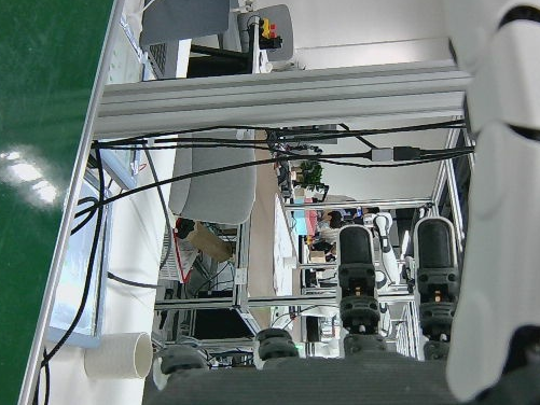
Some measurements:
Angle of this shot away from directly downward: 85 deg
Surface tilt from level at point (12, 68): 0 deg
